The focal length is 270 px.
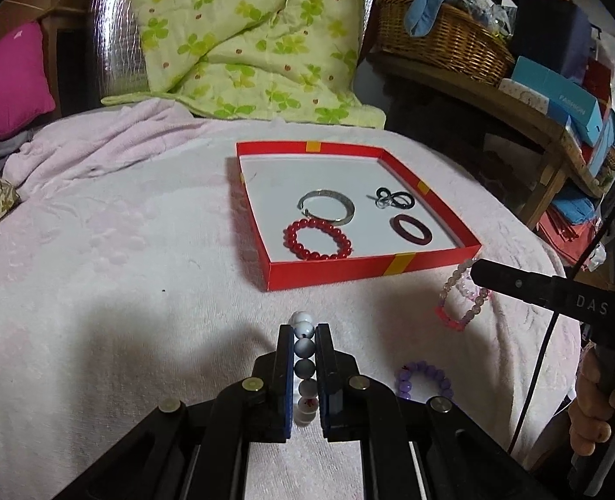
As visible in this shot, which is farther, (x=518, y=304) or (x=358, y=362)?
(x=518, y=304)

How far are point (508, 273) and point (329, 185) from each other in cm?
26.3

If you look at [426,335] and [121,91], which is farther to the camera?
[121,91]

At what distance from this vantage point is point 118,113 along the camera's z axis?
1.292ft

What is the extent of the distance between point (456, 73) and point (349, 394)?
2.681 feet

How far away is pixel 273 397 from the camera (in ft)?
0.243

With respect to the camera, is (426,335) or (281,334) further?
(426,335)

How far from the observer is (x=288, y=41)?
690 millimetres

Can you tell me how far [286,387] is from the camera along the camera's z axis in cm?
7.8

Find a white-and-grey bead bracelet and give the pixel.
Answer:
(303, 348)

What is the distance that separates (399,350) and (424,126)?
1117 millimetres

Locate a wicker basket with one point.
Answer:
(443, 44)

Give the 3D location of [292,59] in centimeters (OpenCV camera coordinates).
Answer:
(-4.1, -60.6, 68.8)

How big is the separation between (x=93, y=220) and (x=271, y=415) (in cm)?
32.5

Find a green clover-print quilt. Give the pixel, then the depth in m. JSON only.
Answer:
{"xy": [248, 48], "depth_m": 0.641}

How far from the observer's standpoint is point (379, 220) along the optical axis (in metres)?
0.317

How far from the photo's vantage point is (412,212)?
13.81 inches

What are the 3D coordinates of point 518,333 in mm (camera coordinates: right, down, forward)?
(247, 92, 225)

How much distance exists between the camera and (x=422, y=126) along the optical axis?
1.018m

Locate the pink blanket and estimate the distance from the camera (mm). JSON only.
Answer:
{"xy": [105, 235], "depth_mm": 235}

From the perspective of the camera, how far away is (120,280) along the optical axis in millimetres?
201
